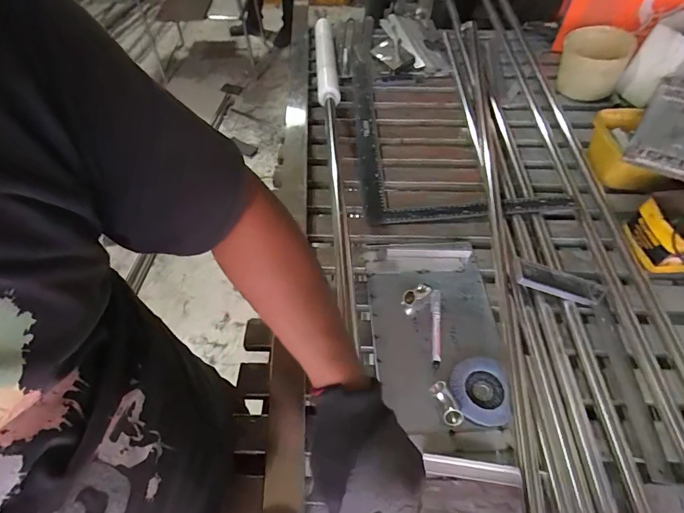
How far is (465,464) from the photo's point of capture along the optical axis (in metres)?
0.509

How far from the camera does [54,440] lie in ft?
0.820

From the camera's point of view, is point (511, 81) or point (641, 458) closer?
point (641, 458)

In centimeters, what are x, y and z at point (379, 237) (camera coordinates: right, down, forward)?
(7.1, -3.6, 75.6)

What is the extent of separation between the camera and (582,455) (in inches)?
20.13

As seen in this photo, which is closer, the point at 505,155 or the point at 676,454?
the point at 676,454

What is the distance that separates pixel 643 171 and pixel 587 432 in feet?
1.654

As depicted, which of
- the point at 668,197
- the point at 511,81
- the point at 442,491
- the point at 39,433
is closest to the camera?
the point at 39,433

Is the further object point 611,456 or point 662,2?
point 662,2

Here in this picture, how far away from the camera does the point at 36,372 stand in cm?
23.0

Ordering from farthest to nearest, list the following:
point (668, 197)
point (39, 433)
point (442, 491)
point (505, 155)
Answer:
point (505, 155) > point (668, 197) > point (442, 491) > point (39, 433)

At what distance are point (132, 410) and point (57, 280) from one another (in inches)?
5.17

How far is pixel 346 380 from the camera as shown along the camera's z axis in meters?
0.348

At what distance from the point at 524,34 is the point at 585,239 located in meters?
0.749

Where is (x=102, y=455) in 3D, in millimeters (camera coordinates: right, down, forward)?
(-168, 140, 276)

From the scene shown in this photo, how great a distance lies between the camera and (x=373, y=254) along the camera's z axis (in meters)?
0.717

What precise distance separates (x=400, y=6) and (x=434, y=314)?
6.059ft

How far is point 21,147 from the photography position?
0.198 meters

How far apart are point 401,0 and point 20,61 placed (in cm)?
215.5

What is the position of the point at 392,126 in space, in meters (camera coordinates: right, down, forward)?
(0.125, -0.321, 0.967)

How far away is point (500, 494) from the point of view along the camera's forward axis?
1.617 ft

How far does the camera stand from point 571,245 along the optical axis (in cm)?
74.0

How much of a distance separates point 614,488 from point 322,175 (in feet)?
2.315
